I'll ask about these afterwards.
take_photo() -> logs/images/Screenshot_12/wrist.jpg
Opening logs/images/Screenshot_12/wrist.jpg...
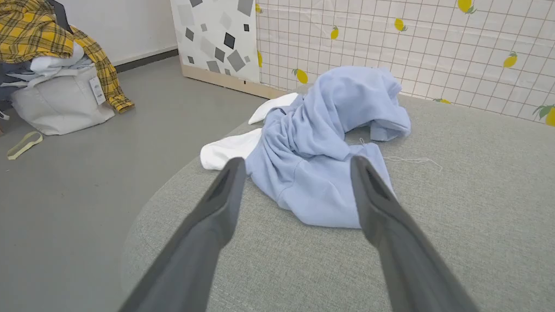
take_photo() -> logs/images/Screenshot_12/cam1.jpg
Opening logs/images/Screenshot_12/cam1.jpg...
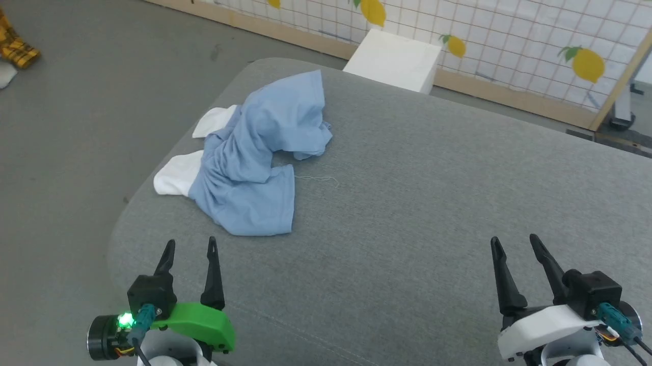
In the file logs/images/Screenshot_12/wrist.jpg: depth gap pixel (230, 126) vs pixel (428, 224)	88.7 cm
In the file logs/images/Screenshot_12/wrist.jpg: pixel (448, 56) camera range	85.3 cm
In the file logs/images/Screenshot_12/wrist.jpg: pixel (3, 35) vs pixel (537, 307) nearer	pixel (537, 307)
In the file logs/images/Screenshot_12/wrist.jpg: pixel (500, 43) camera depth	76.2 cm
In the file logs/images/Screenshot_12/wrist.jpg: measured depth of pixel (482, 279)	21.6 cm
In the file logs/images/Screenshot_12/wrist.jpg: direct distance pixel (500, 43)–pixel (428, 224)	84.7 cm
